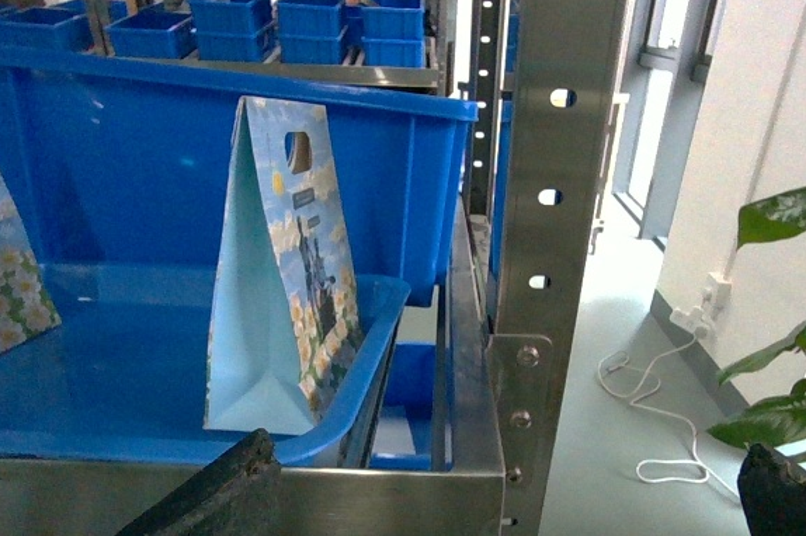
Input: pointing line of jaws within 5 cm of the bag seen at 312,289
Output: no
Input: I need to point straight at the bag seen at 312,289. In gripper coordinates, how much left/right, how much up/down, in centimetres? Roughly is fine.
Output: Go 9 cm to the left and 6 cm down.
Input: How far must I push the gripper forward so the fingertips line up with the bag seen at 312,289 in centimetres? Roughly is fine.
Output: 18 cm in the pointing direction.
